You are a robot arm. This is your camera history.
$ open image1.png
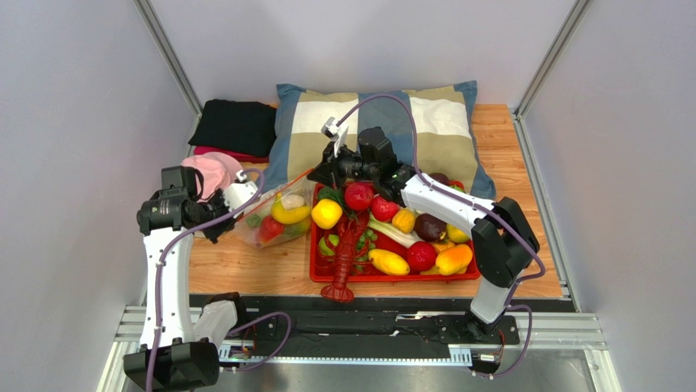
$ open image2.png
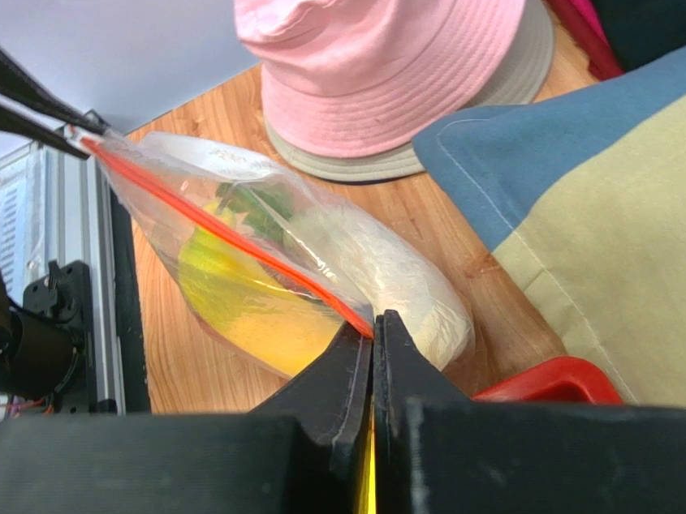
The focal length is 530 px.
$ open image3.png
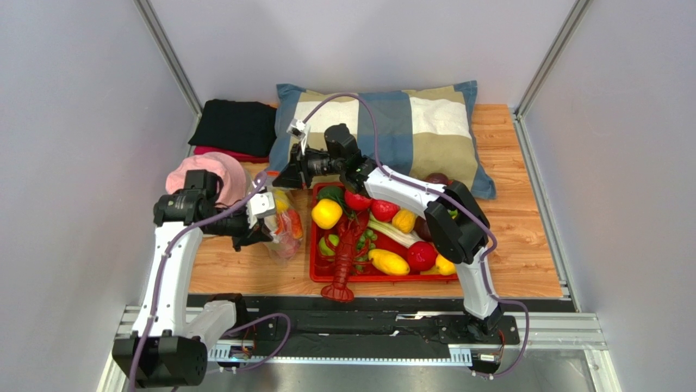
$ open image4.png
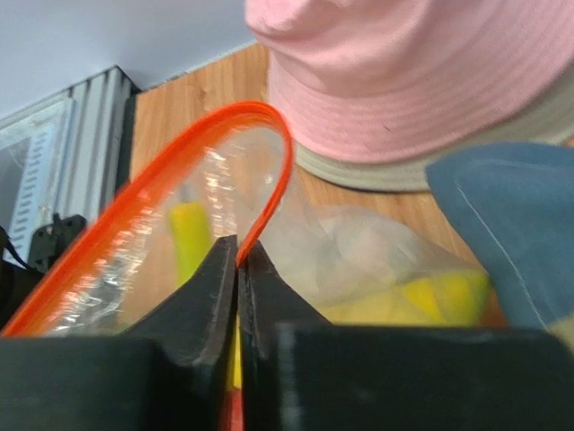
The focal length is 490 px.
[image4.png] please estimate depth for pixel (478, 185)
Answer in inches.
9.8 inches
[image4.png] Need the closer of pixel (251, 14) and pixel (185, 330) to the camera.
Pixel (185, 330)
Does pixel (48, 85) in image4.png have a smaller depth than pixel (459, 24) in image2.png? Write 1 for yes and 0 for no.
0
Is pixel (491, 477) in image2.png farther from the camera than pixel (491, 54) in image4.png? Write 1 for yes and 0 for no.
0
